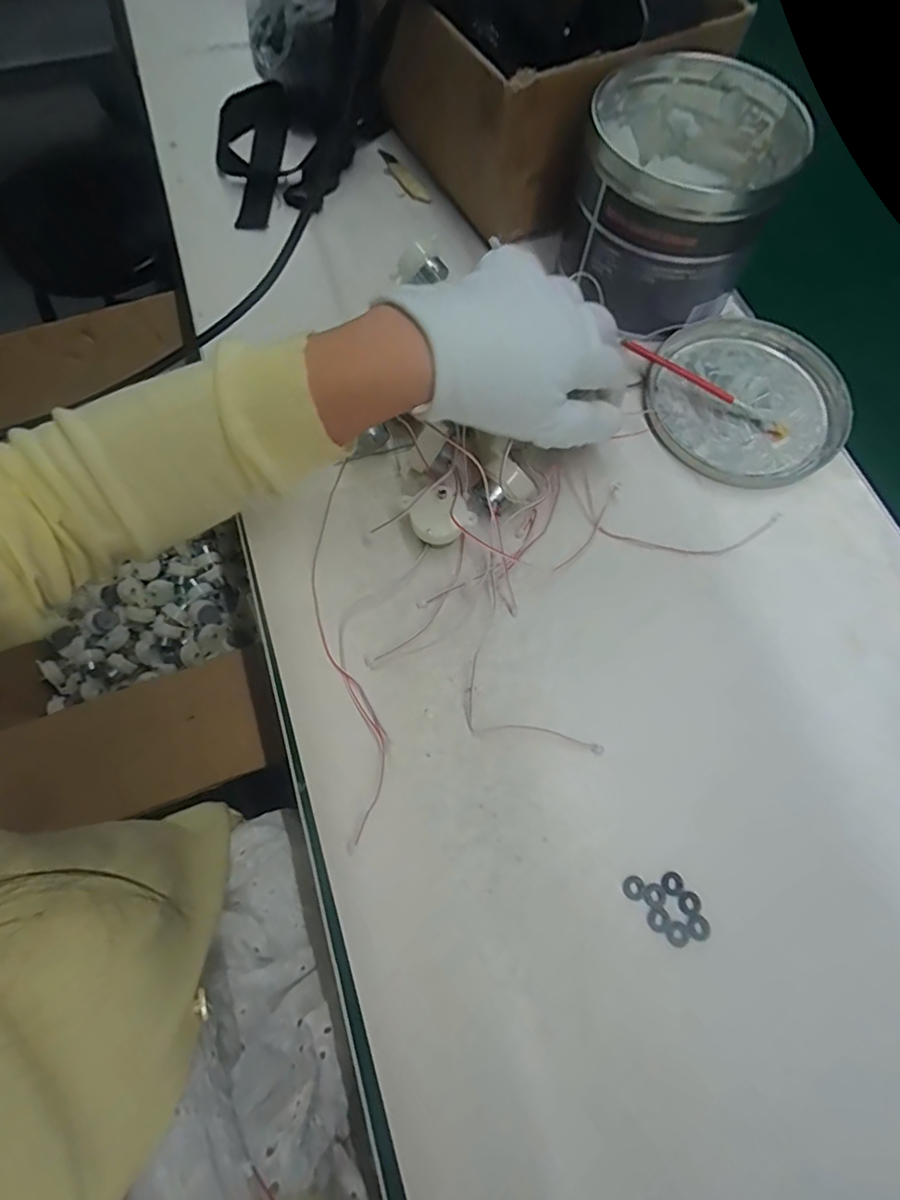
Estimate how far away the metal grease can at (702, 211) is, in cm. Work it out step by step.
Endpoints: (766, 71), (619, 327)
Real size: about 20.1 cm
Apparent size = sqrt((766 - 619)^2 + (327 - 71)^2) = 295 px
Focal length: about 540 px
Distance from the camera = focal length * real size / apparent size = 540 * 20.1 / 295 = 36.8 cm
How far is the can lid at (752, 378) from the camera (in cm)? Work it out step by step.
Endpoints: (642, 402), (851, 402)
Real size: about 14.4 cm
Apparent size = 851 - 642 = 209 px
Distance from the camera = focal length * real size / apparent size = 540 * 14.4 / 209 = 37.2 cm
